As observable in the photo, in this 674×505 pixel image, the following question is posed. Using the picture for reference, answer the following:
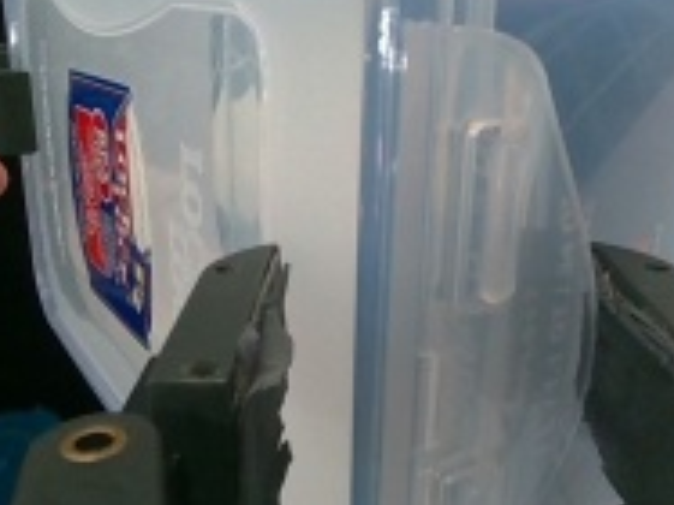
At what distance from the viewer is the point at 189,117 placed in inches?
5.71

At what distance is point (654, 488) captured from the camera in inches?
3.10

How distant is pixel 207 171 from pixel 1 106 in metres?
0.11

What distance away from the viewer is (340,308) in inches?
3.68

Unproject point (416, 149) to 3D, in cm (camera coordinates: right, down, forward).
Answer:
(0.8, -1.0, 7.9)

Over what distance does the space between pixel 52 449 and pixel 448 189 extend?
45mm

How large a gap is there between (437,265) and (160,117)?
3.85 inches

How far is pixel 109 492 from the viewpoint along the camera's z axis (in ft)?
0.19

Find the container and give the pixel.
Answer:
(218,63)

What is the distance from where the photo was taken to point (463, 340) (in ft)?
0.28

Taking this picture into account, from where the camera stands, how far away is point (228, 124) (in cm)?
12.3

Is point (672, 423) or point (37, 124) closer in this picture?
point (672, 423)

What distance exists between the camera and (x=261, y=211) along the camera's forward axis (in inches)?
4.58

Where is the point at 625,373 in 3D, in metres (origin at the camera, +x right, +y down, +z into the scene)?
(0.032, 0.014, 0.087)

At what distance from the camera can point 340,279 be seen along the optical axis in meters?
0.09

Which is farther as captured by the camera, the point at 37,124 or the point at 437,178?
the point at 37,124
